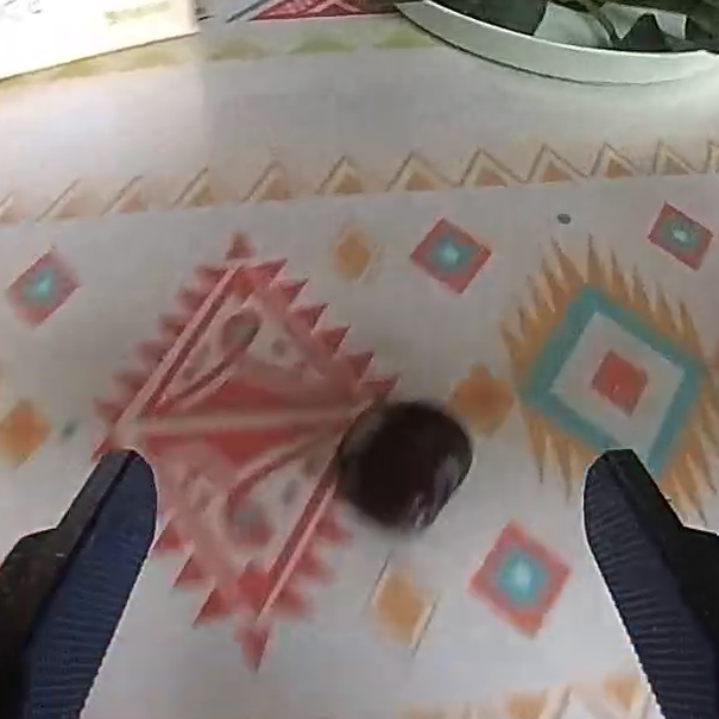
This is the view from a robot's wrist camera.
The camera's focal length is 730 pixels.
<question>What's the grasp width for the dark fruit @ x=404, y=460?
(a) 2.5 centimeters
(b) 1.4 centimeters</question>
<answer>(a) 2.5 centimeters</answer>
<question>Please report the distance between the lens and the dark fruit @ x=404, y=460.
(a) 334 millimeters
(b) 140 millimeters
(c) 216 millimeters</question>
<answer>(b) 140 millimeters</answer>
